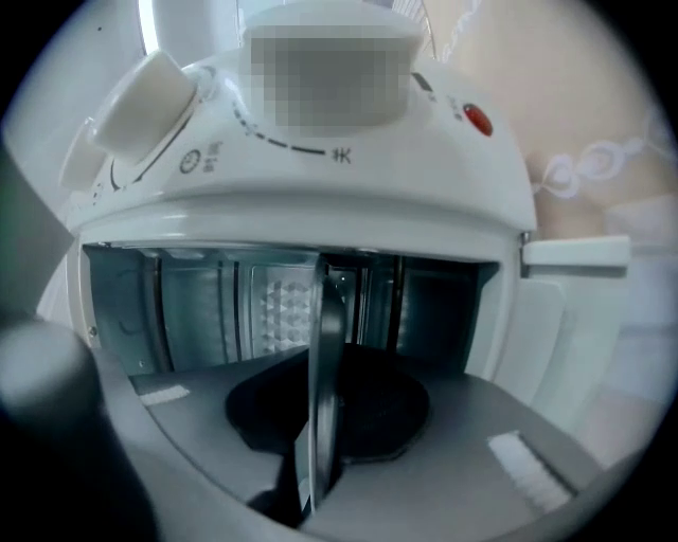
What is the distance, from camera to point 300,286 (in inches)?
11.07

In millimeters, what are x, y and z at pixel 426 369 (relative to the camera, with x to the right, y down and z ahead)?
(44, 51, 66)

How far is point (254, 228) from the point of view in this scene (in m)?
0.042

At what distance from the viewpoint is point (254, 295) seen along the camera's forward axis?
27.2 centimetres

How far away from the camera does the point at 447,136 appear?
0.090ft

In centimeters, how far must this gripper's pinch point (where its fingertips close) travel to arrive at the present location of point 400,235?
9.2

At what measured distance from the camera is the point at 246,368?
6.5 centimetres

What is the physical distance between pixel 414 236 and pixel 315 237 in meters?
0.028

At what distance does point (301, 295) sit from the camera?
0.281 m

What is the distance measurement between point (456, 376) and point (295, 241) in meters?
0.092

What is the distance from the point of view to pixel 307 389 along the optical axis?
3.10 inches

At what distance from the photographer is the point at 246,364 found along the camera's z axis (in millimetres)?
68

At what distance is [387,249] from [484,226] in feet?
0.093

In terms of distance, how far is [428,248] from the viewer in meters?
0.044

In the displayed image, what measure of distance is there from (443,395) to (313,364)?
0.065 metres

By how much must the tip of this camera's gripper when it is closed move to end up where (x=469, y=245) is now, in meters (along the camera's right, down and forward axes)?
(0.043, -0.059, -0.071)

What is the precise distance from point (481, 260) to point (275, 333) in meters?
0.315

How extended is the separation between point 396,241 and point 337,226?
17mm

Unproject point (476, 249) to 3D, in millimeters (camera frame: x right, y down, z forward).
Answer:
(39, -5, 36)

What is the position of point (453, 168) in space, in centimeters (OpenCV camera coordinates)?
(2.7, -2.3, 2.9)
